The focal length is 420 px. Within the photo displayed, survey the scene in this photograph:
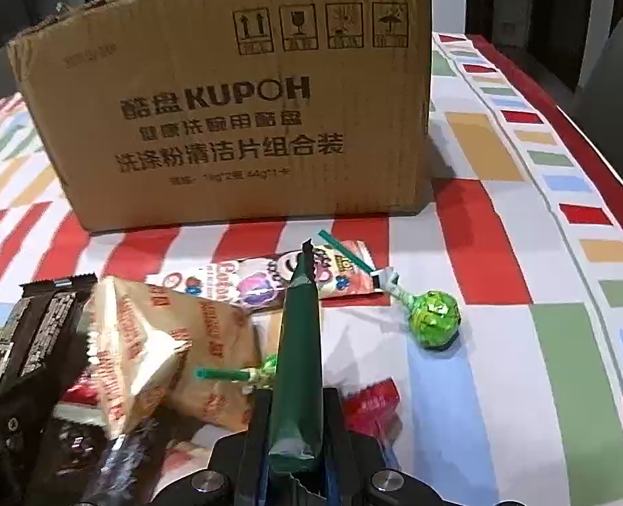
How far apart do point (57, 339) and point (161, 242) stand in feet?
0.36

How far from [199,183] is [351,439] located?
18.9 centimetres

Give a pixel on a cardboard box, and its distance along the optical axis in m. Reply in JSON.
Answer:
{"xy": [234, 110], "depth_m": 0.205}

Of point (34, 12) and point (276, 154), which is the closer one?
point (276, 154)

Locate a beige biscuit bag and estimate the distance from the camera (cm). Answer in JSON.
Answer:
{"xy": [168, 344], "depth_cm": 13.9}

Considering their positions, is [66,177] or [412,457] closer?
[412,457]

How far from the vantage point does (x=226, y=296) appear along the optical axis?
0.681ft

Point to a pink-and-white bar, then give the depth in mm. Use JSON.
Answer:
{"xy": [261, 276], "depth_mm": 215}

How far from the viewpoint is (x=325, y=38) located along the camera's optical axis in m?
0.18

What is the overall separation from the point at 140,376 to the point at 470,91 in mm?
416

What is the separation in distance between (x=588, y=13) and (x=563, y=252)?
2738 millimetres

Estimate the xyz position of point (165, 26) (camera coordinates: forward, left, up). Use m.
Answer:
(0.170, 0.068, 0.111)

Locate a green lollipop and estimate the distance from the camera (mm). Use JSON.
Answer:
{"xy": [436, 317], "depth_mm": 175}

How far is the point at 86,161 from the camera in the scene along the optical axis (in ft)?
0.73

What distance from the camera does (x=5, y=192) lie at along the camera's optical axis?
1.141ft

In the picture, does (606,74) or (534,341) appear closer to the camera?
(534,341)

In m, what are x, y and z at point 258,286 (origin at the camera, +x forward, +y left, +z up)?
(0.210, 0.027, -0.017)

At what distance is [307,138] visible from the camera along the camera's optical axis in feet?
0.71

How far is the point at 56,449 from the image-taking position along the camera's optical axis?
14.2cm

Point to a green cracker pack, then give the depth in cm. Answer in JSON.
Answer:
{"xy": [300, 363], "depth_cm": 9.8}

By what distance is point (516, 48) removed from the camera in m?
2.87

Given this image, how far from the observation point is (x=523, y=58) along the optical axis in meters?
2.71
